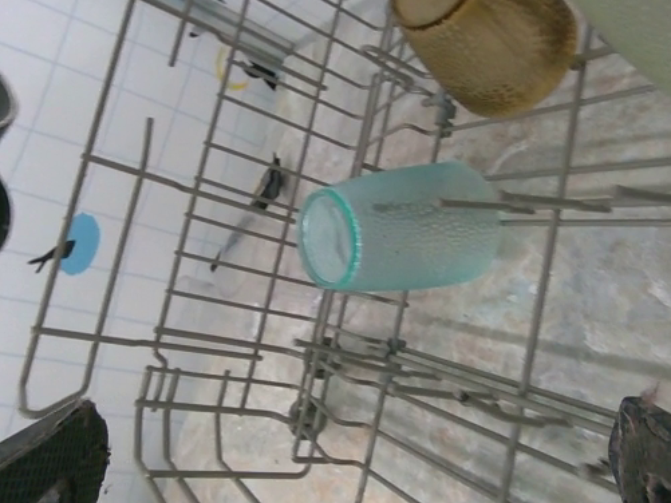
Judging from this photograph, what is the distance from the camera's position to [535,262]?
319mm

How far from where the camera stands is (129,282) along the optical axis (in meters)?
0.75

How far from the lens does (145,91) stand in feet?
2.44

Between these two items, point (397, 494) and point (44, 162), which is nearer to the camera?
point (397, 494)

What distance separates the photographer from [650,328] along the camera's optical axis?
0.25 meters

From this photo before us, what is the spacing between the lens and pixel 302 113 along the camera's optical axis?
679 mm

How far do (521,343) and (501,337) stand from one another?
1.5cm

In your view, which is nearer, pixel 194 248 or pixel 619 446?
pixel 619 446

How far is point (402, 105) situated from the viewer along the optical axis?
0.48 meters

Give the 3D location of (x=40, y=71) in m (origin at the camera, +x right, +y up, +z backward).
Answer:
(-0.383, 0.234, -0.676)

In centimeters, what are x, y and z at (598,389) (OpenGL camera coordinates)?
(13.5, -7.1, -26.7)

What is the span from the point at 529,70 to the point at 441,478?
9.90 inches

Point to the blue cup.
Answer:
(401, 242)

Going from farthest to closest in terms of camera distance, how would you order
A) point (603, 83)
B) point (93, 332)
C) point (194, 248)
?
point (194, 248) > point (93, 332) > point (603, 83)

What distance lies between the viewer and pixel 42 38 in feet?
2.21

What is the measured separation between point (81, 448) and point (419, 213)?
0.21 metres

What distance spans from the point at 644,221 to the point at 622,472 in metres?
0.21

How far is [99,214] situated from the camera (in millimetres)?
727
